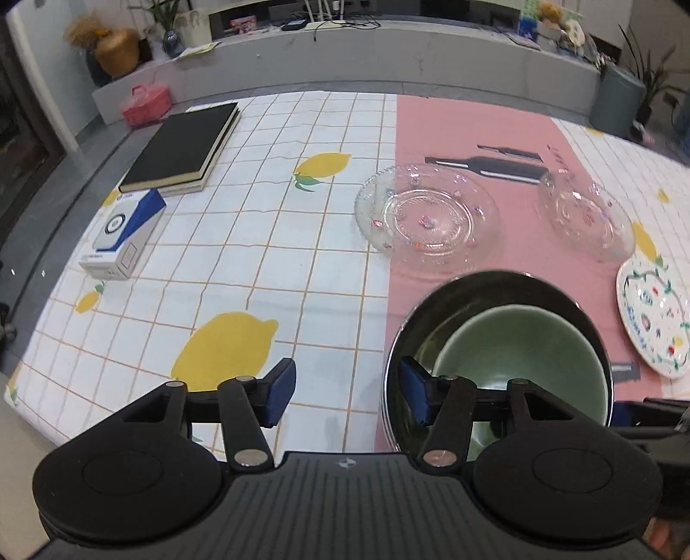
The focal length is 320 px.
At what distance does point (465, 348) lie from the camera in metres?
0.15

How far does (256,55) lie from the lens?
127.1 cm

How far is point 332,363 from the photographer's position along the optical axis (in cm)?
23.6

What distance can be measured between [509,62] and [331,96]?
1.29 meters

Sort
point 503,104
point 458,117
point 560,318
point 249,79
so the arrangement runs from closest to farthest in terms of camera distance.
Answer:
1. point 560,318
2. point 458,117
3. point 503,104
4. point 249,79

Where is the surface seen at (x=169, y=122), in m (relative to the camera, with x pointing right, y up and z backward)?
(-0.300, 0.282, -0.436)

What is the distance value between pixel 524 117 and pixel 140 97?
1.90m

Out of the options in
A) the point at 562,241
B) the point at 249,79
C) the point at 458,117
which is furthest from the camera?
the point at 249,79

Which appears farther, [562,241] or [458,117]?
[458,117]

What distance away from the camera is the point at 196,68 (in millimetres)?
1311

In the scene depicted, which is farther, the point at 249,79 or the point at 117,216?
the point at 249,79

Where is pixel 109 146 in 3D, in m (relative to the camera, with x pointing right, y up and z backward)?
(-1.376, 0.826, -1.370)

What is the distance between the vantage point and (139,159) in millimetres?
380

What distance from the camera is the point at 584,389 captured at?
12.7 centimetres

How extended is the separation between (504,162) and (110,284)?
49.8 centimetres

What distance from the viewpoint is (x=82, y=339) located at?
0.26 m

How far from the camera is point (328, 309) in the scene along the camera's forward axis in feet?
0.85

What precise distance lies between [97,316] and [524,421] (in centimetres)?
37.5

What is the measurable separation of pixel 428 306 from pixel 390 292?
110mm

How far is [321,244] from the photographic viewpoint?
29.7cm

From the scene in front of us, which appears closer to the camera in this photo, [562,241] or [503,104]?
[562,241]

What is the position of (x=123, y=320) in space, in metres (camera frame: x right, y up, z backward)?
(-0.224, -0.032, -0.268)

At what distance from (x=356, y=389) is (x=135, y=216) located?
306 millimetres
